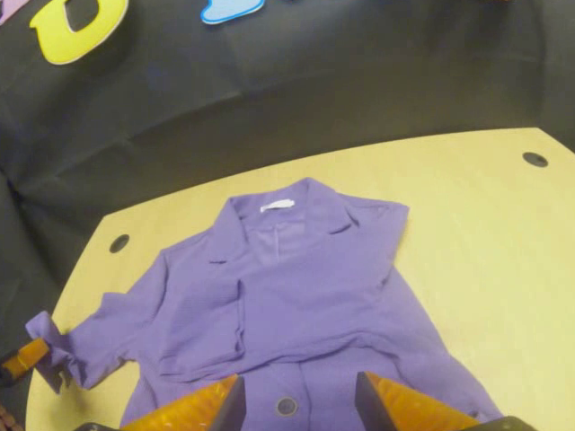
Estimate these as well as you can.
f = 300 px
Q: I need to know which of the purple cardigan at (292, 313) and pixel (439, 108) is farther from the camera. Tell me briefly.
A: Probably pixel (439, 108).
